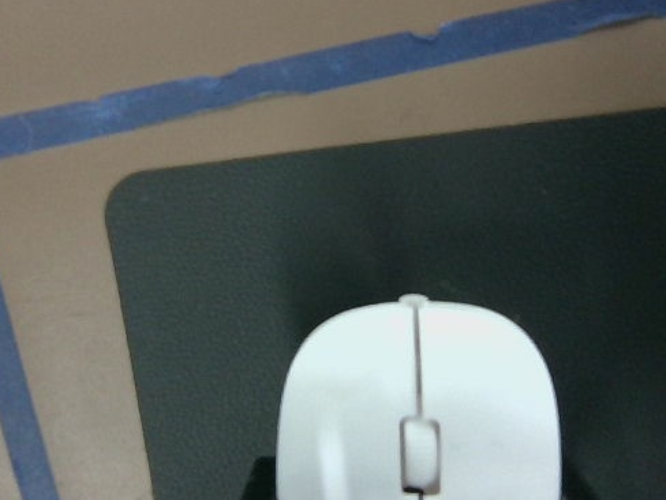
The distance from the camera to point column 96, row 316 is 17.0 centimeters.
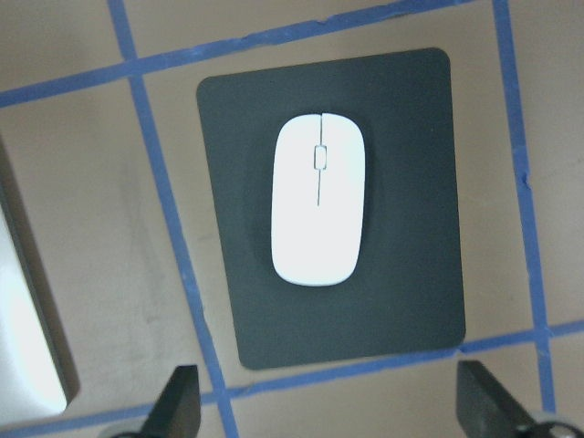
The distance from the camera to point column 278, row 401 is 31.5 centimeters.
